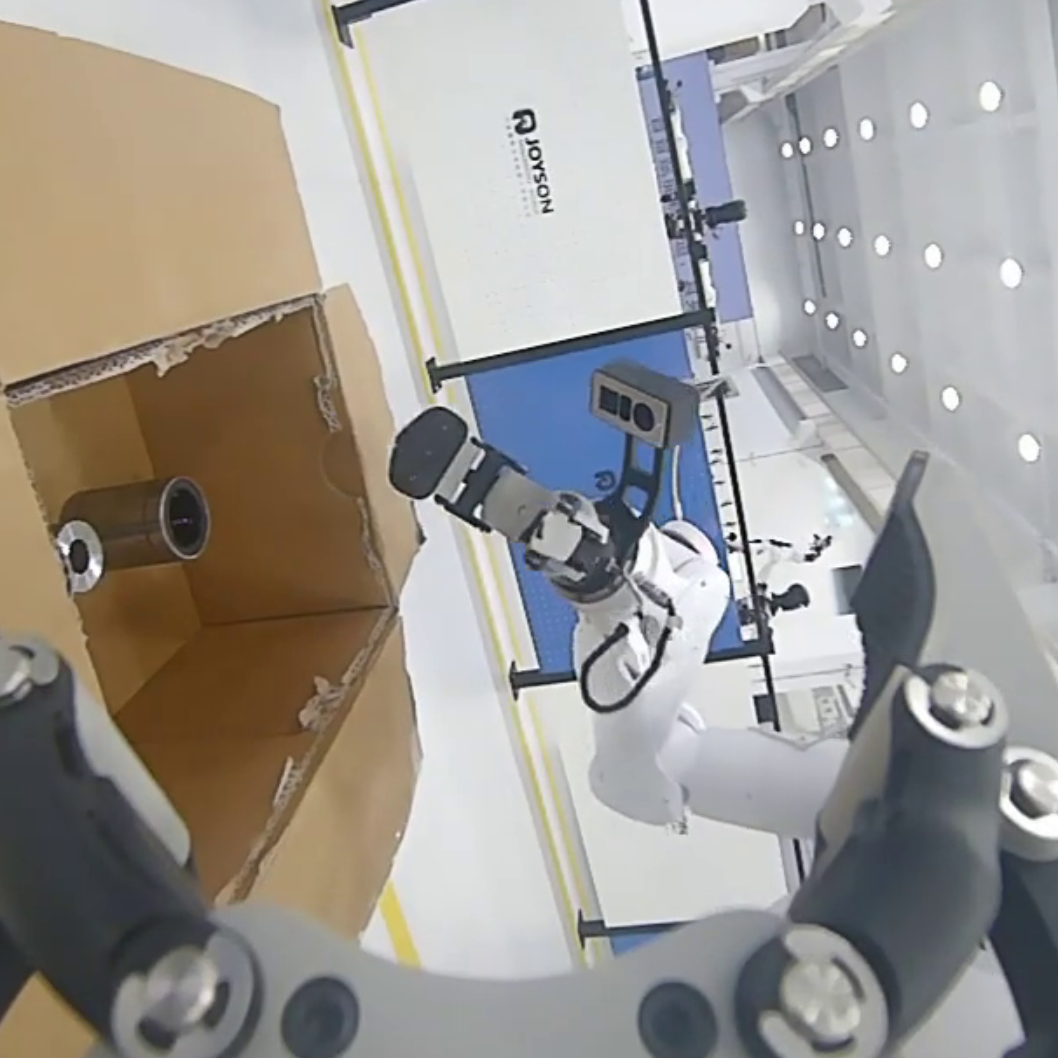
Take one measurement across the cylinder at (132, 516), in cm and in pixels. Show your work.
Actual size ≈ 5.0 cm
Edges: (128, 483), (140, 566)
Apparent size = √((140 - 128)² + (566 - 483)²) = 84 px
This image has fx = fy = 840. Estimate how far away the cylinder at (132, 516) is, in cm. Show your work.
Distance from the camera = focal length · actual size / apparent size = 840 · 5.0 / 84 = 50.0 cm
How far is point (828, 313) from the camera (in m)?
7.71
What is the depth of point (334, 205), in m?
2.77
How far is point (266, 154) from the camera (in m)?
0.48
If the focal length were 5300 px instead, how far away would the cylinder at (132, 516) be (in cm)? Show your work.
Distance from the camera = focal length · actual size / apparent size = 5300 · 5.0 / 84 = 315.5 cm
